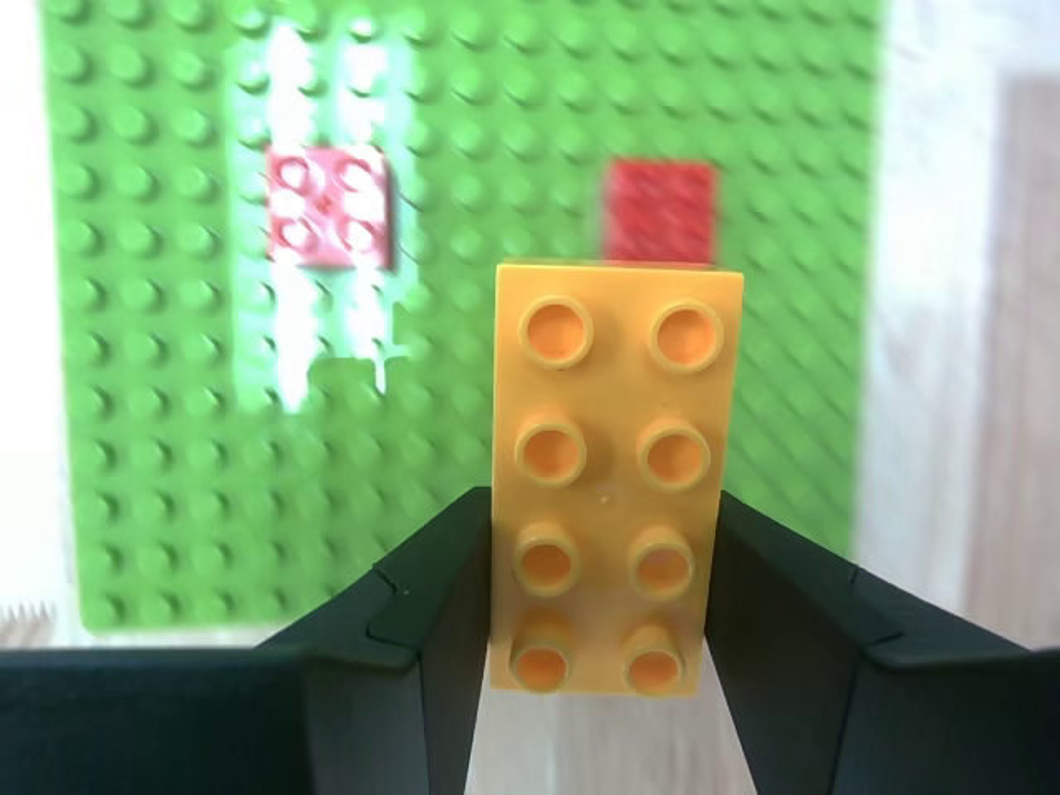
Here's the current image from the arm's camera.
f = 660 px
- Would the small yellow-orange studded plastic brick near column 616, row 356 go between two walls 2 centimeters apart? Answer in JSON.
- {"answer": false}
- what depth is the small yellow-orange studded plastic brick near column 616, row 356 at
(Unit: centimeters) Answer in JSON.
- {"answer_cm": 8.7}
